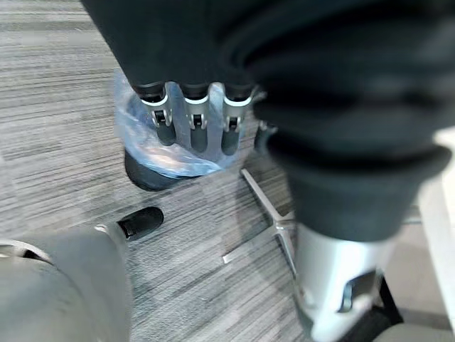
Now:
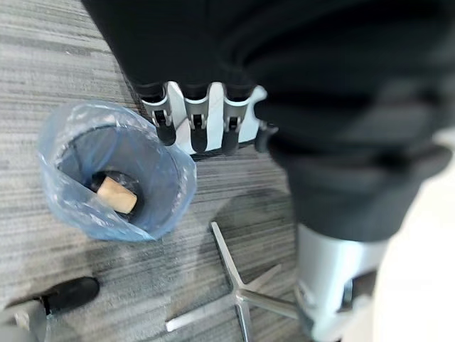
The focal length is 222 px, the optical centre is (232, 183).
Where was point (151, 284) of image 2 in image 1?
[203, 229]
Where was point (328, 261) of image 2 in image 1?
on the gripper
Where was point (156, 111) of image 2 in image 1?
on the gripper
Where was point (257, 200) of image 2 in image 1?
hidden
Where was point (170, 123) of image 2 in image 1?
on the gripper
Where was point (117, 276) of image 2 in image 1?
[174, 225]
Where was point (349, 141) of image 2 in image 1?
on the gripper
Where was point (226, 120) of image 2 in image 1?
on the gripper
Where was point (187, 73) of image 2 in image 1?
on the gripper
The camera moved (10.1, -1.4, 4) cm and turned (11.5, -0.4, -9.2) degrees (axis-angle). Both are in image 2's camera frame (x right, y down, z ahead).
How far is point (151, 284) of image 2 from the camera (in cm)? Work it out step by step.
Same point in image 1: (203, 229)
Lens distortion: small
Corrected for the turn = (203, 229) rotated by (-11.5, 0.4, 9.2) degrees = (192, 272)
Parallax in x = 192 - 151 = 41 px
Pixels from centre = 192 - 232 = -40 px
Depth = (focal length · move right - pixels from centre · move ahead) / parallax = (222 · 10.1 - (-40) · 4) / 41 = (2242.2 - (-160)) / 41 = 2402.2 / 41 = 58.6 cm
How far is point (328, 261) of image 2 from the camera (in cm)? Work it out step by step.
Same point in image 1: it moves with the camera, so can't triangulate
Estimated depth ≈ 9.1 cm
